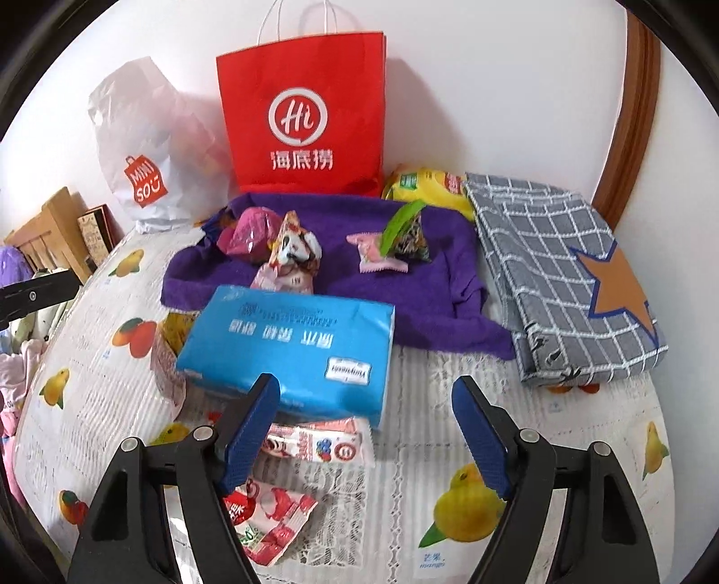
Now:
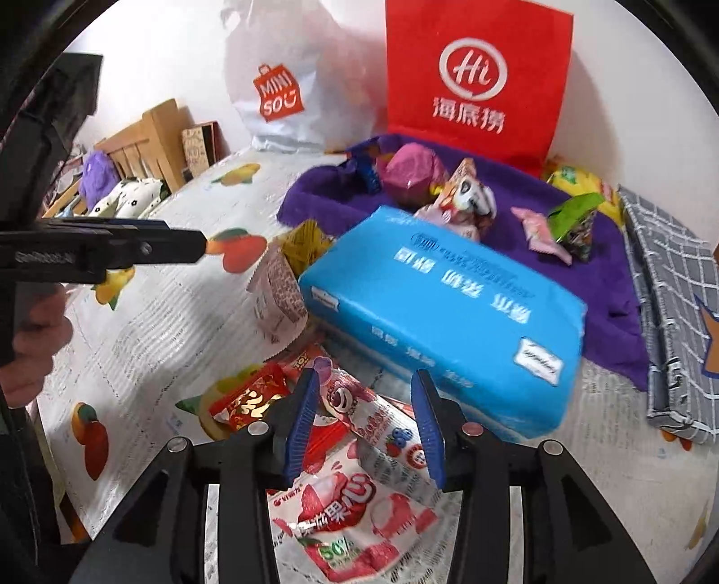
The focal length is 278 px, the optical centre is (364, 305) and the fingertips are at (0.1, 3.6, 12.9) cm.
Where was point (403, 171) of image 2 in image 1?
[242, 239]
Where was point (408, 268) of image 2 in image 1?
[238, 335]
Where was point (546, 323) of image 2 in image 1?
[350, 339]
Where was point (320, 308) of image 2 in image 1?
[191, 379]
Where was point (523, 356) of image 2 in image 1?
[332, 372]
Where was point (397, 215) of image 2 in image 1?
[229, 291]
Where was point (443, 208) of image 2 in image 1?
[272, 265]
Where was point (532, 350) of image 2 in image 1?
[339, 365]
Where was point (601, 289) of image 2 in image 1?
[442, 283]
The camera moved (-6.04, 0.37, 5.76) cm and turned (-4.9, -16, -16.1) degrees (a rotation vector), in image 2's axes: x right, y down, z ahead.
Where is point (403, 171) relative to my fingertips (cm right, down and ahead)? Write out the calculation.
Match in image 1: (242, 239)
Lens distortion: too large to triangulate
Depth by eye ≈ 23.3 cm
Right of the camera ≈ 3.6 cm
Down from the camera ≈ -12.3 cm
From the fingertips = (right, down, depth) - fingertips = (3.6, -12.3, 23.3) - (0.1, 3.6, 12.9) = (3.5, -15.9, 10.4) cm
Is that point where the fingertips would close? no
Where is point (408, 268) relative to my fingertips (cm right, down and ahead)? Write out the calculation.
Match in image 1: (238, 335)
Lens distortion: too large to triangulate
Depth by eye ≈ 14.2 cm
Right of the camera = (x - centre x) · depth / focal length = (408 - 364) · 14.2 / 278 = 2.2 cm
Down from the camera = (y - centre y) · depth / focal length = (268 - 305) · 14.2 / 278 = -1.9 cm
From the fingertips = (right, down, depth) - fingertips = (2.2, -1.9, 14.2) - (0.1, 3.6, 12.9) = (2.1, -5.5, 1.3) cm
Is that point where the fingertips would close? no
